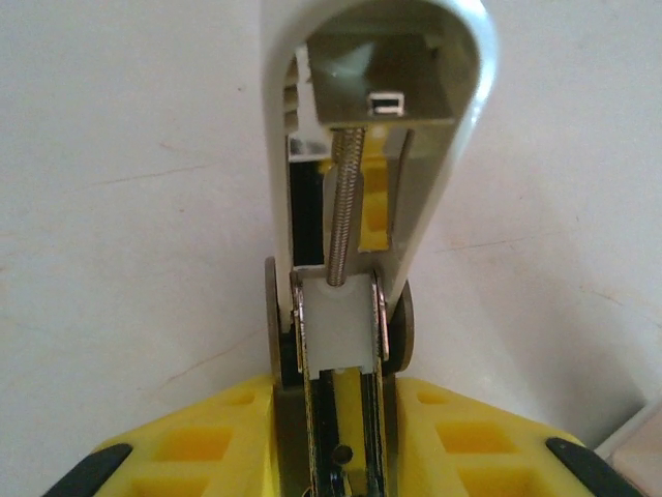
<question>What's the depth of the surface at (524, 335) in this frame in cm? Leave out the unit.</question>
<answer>10.4</answer>
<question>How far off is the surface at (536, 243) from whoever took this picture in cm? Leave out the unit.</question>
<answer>10.6</answer>
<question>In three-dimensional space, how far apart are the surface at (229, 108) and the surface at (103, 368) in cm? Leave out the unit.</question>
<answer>6.7</answer>
